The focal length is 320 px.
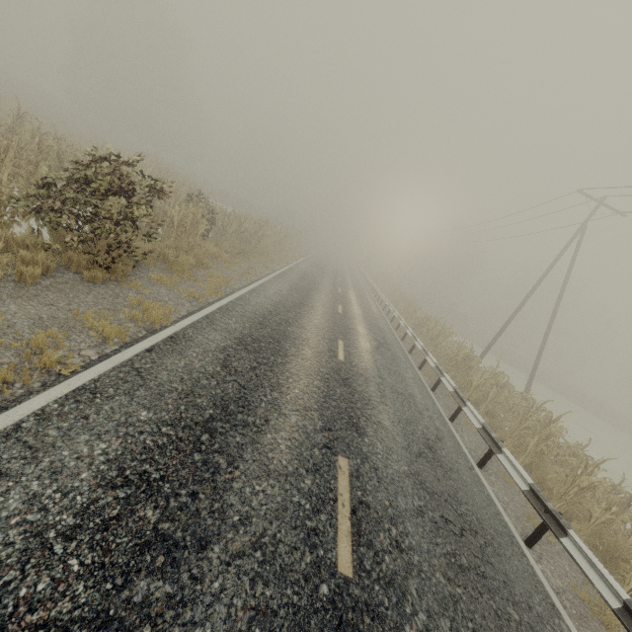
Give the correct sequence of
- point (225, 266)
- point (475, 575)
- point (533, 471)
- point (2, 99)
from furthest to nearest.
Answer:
point (2, 99) → point (225, 266) → point (533, 471) → point (475, 575)

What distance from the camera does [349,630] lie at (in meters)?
2.73

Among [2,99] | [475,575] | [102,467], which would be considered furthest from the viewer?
[2,99]

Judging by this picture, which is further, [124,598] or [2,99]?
[2,99]

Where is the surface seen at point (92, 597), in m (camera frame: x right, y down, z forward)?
(-1.52, 1.92, 2.15)

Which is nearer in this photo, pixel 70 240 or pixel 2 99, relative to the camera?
pixel 70 240

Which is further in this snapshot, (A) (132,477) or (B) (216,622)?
(A) (132,477)

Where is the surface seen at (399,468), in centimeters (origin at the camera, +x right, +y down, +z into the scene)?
(143, 262, 543)

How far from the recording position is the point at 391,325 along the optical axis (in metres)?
20.2

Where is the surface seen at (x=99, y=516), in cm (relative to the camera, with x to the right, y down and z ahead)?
(-179, 166, 261)

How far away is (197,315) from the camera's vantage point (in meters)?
7.11

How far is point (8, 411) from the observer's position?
3105mm

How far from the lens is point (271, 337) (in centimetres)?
789

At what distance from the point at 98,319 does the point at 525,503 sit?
32.2 feet

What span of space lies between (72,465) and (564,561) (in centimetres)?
823

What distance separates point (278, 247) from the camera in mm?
26891

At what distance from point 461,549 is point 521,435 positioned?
26.1 feet

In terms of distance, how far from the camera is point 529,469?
360 inches

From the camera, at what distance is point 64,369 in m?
4.07

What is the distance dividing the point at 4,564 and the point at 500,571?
561 cm
